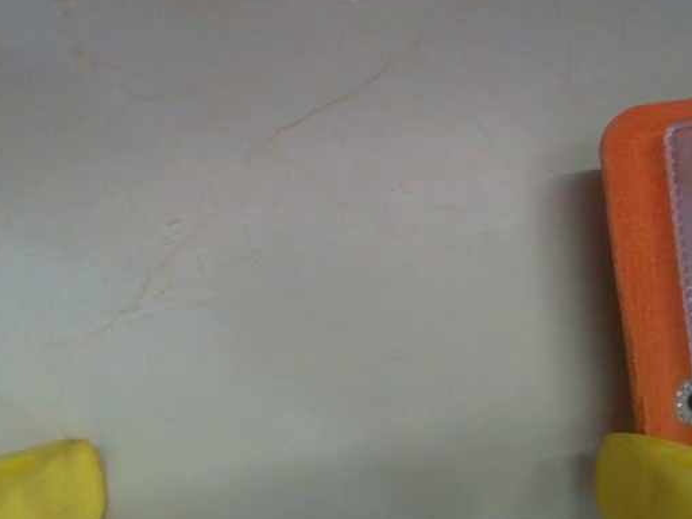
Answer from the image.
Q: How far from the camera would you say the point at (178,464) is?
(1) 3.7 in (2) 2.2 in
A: 1
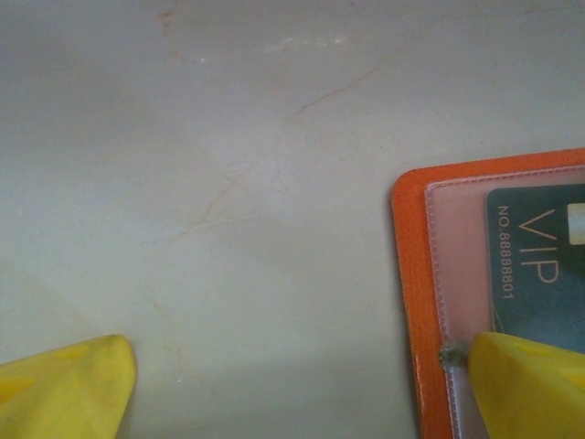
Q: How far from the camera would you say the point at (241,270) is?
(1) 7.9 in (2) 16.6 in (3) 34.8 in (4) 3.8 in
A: 4
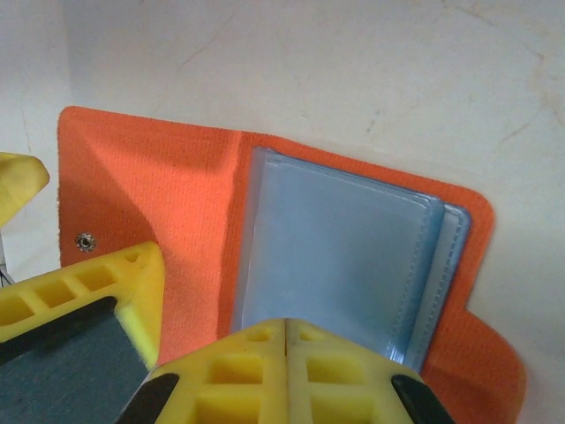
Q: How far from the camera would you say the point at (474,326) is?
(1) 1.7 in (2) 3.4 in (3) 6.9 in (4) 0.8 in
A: 2
